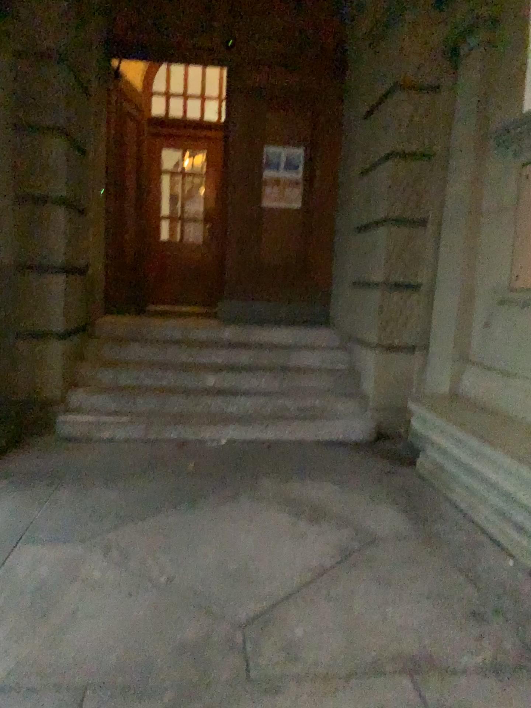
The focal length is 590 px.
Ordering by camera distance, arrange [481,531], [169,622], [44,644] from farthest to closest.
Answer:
[481,531]
[169,622]
[44,644]

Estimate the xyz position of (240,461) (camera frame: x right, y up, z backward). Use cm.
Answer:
(-16, -76, -384)

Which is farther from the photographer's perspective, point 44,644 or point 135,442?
point 135,442

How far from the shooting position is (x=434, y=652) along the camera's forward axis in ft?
6.38

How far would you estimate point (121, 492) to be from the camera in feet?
10.6

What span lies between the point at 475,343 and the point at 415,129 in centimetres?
179

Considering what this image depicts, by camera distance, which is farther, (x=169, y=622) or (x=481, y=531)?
(x=481, y=531)

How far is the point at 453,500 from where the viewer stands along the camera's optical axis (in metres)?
3.26

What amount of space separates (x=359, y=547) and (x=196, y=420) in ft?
6.96

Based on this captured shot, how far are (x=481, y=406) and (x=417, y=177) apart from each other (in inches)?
78.7

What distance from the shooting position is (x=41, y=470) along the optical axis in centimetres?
354

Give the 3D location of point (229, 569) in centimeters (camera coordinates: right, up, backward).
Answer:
(-14, -93, -243)

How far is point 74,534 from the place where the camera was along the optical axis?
8.87 feet

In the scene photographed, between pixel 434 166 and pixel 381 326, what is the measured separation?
4.37 feet

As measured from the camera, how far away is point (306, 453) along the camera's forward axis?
4.11m

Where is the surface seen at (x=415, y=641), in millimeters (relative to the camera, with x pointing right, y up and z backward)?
(513, -1008, -1999)

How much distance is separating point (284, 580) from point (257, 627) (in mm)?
343

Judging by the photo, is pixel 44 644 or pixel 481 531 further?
pixel 481 531

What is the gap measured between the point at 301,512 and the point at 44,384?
2453 mm

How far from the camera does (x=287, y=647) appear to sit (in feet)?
6.36

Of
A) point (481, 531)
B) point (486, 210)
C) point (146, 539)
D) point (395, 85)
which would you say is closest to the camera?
point (146, 539)

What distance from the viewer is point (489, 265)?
4004 mm

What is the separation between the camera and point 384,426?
15.7 ft
